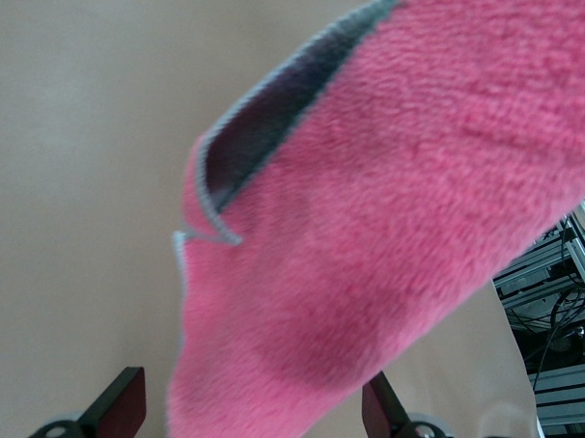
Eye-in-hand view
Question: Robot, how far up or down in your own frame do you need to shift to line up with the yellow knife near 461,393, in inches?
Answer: I can't tell, because I don't see any yellow knife.

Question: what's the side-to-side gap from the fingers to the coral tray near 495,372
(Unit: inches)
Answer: I can't tell, because I don't see any coral tray.

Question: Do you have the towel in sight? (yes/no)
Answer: Yes.

